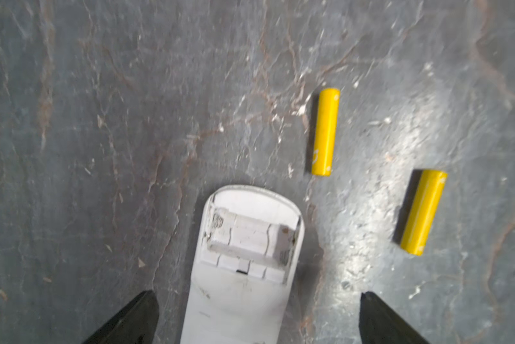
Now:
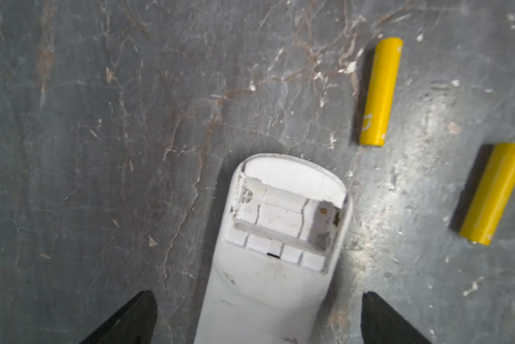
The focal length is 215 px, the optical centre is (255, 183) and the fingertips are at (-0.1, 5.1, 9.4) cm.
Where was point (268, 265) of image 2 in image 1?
[236, 281]
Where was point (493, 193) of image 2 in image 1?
[421, 211]
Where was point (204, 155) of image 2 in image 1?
[183, 186]
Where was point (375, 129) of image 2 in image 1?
[322, 162]
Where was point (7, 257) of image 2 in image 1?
[13, 282]
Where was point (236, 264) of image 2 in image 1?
[210, 281]
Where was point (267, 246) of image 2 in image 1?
[236, 264]
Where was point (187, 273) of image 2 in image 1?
[172, 289]
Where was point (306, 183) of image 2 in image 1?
[265, 211]
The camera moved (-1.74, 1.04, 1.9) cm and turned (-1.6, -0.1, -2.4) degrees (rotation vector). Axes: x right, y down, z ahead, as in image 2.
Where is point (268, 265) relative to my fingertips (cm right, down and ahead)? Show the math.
In image 1: (236, 281)
Lens distortion: small
Without the rotation = (236, 281) rotated by (1.6, 0.1, 2.4) degrees = (233, 273)
Disparity in x = 233 − 268 = -35 px
Pixels from centre = 233 − 255 = -22 px
Depth = (focal length × move right − pixels from centre × move ahead) ÷ disparity = (215 × (-1.74) − (-22) × 1.9) ÷ (-35) = (-374.1 − (-41.8)) ÷ (-35) = -332.3 ÷ (-35) = 9.5 cm
Right of the camera ≈ 0.6 cm
Down from the camera ≈ 3.4 cm
Offset = (right, down, depth) − fingertips = (0.6, 3.4, 9.5) − (-0.1, 5.1, 9.4) = (0.7, -1.7, 0.1) cm
Between the fingers? maybe
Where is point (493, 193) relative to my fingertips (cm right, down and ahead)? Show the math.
In image 1: (421, 211)
Lens distortion: small
Without the rotation = (421, 211) rotated by (1.6, 0.1, 2.4) degrees = (420, 212)
Disparity in x = 420 − 493 = -73 px
Pixels from centre = 420 − 255 = 165 px
Depth = (focal length × move right − pixels from centre × move ahead) ÷ disparity = (215 × (-1.74) − 165 × 1.9) ÷ (-73) = (-374.1 − 313.5) ÷ (-73) = -687.6 ÷ (-73) = 9.4 cm
Right of the camera = (x − centre x) × depth ÷ focal length = (493 − 255) × 9.4 ÷ 215 = 10.4 cm
Down from the camera = (y − centre y) × depth ÷ focal length = (193 − 183) × 9.4 ÷ 215 = 0.4 cm
Offset = (right, down, depth) − fingertips = (10.4, 0.4, 9.4) − (-0.1, 5.1, 9.4) = (10.5, -4.7, 0.0) cm
Between the fingers? no
